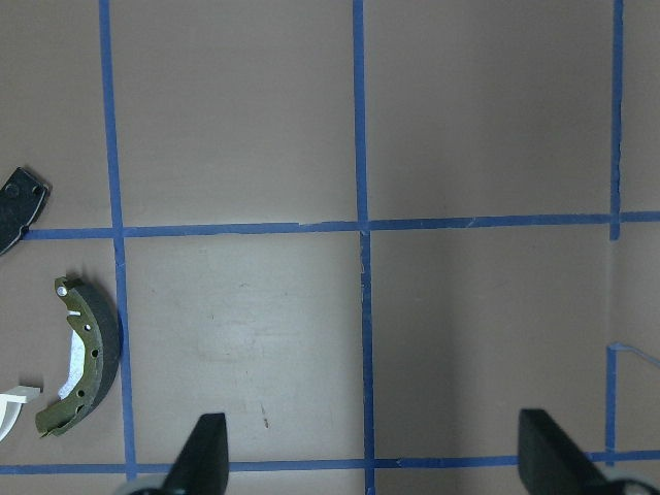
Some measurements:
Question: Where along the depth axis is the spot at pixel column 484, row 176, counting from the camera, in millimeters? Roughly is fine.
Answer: Roughly 459 mm.

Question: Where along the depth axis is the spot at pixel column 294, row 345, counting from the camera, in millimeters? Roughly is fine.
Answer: Roughly 473 mm.

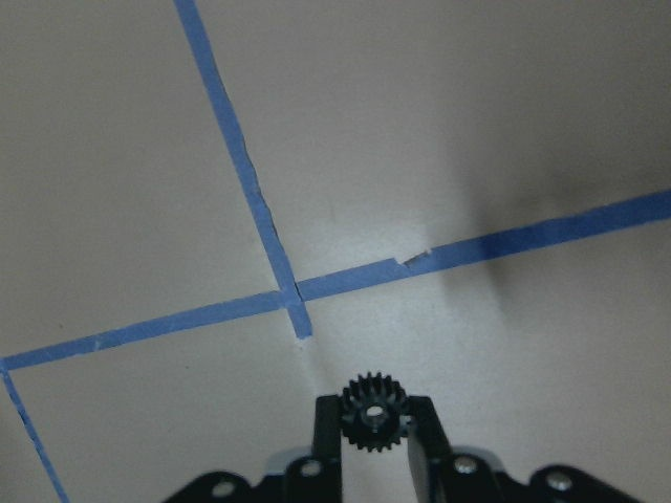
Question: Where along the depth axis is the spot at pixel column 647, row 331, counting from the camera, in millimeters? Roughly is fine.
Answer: Roughly 180 mm.

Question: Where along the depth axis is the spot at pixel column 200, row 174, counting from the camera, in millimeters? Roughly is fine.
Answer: Roughly 231 mm.

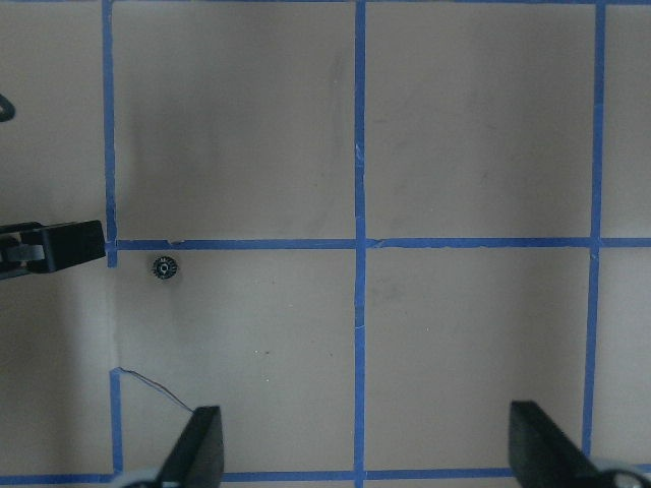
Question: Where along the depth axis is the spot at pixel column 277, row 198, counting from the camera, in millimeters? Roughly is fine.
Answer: Roughly 467 mm.

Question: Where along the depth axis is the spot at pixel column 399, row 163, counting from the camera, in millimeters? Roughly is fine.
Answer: Roughly 468 mm.

